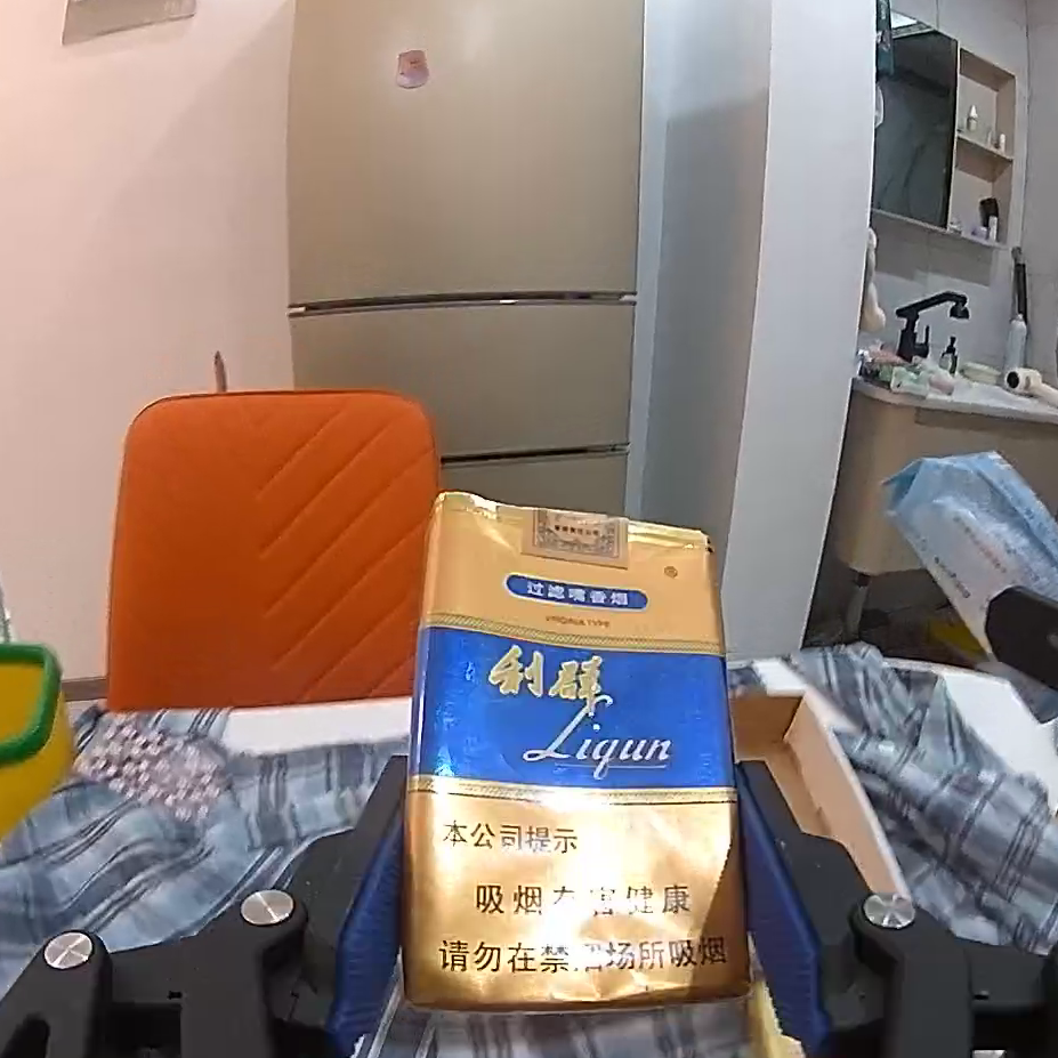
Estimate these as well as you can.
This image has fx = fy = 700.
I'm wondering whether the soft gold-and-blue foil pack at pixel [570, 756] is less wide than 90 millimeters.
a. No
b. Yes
b
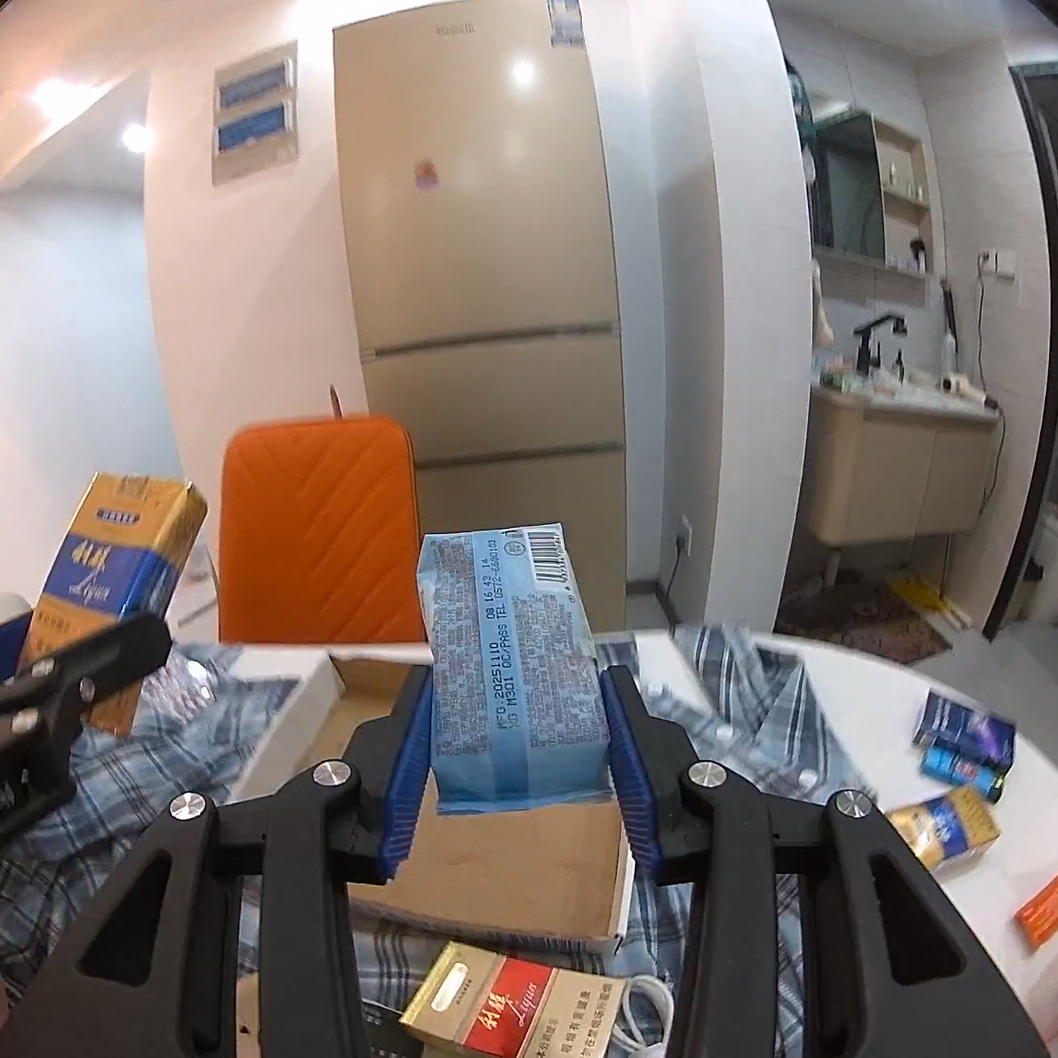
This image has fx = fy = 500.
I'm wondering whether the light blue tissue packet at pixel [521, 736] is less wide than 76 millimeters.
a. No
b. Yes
b
